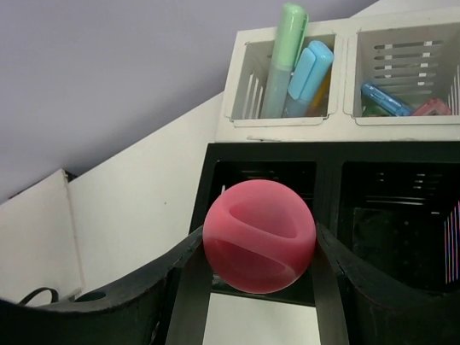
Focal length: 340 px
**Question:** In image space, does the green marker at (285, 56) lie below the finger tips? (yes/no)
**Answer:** no

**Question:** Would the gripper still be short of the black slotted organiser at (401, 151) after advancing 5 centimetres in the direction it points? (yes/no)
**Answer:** yes

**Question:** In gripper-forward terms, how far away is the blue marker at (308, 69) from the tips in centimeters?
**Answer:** 14.7

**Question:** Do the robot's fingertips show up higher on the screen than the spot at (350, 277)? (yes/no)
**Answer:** yes

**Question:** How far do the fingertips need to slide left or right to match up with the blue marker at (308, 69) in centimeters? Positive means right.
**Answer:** +3.1

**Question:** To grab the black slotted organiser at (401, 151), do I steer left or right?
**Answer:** right

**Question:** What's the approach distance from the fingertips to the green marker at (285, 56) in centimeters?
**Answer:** 15.9

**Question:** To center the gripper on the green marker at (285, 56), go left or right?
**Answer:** right

